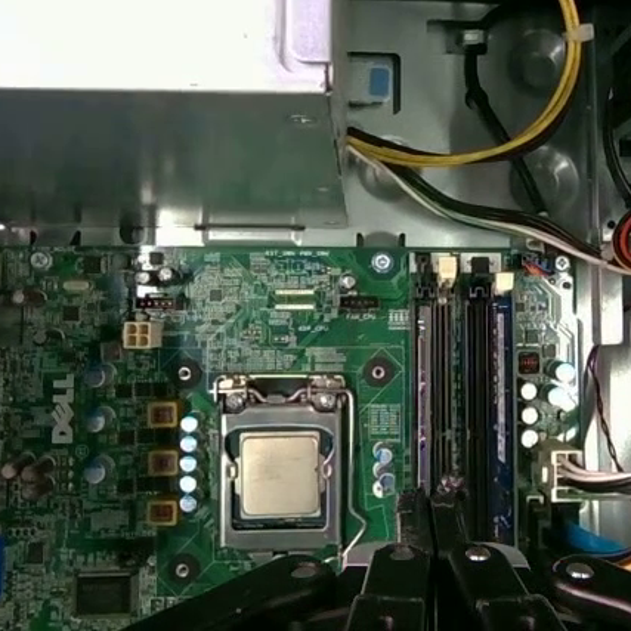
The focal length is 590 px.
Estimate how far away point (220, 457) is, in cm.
22.1
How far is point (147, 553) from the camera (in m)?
0.22
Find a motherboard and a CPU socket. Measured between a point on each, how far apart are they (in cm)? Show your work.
Motherboard: at (195, 415), depth ~ 22.6 cm
CPU socket: at (284, 442), depth ~ 22.3 cm
Gap across the image ~ 3.6 cm
Depth gap = 22.6 - 22.3 = 0.3 cm
Total distance = sqrt(gap across the image**2 + depth gap**2) = sqrt(3.6**2 + 0.3**2) = 3.6 cm
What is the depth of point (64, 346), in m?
0.23
